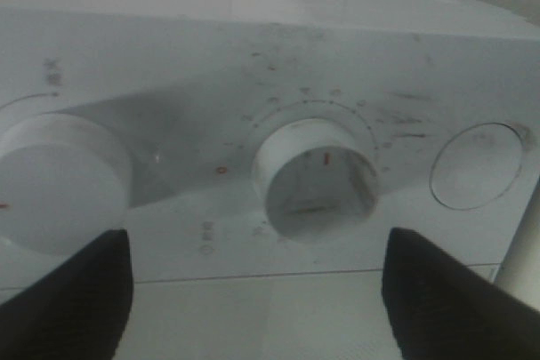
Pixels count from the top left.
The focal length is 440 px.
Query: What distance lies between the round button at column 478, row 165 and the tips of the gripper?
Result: approx. 90 mm
